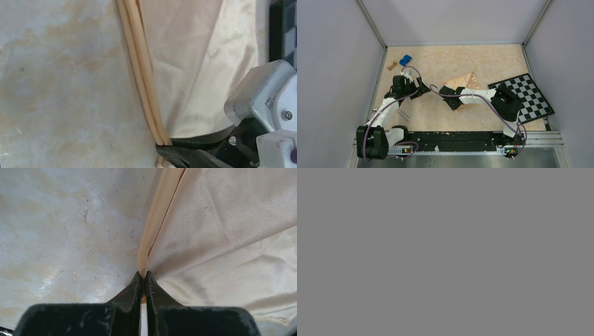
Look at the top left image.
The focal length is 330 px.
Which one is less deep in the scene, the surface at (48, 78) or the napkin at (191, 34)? surface at (48, 78)
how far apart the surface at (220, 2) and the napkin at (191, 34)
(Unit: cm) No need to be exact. 7
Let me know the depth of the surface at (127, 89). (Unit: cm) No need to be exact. 30
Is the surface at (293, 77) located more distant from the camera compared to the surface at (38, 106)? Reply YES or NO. NO
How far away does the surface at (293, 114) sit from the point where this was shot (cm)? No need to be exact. 19
